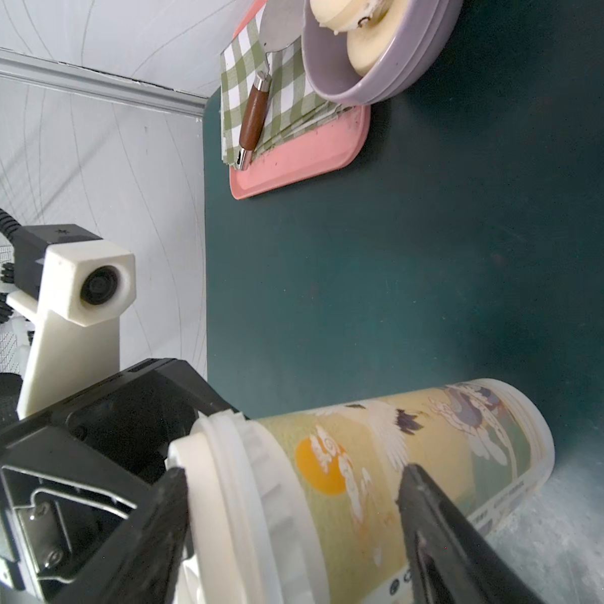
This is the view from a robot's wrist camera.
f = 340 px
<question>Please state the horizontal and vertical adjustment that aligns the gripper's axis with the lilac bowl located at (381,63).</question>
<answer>5.8 cm right, then 11.5 cm up.</answer>
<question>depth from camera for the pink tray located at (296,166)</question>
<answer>37.8 cm.</answer>
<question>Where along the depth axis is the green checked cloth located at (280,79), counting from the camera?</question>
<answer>39.4 cm.</answer>
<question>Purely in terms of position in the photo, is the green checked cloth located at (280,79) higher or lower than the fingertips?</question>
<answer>Higher.</answer>
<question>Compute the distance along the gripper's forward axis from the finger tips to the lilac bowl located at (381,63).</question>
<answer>17.7 cm.</answer>
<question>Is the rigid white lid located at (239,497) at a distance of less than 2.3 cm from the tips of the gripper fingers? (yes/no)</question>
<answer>Yes.</answer>
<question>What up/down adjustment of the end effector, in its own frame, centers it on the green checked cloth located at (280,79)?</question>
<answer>12.4 cm up.</answer>
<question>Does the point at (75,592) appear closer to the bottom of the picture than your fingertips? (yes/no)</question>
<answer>Yes.</answer>
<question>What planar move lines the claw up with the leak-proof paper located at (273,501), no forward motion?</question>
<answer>0.3 cm left, then 0.1 cm down.</answer>
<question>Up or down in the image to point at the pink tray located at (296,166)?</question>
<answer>Up.</answer>
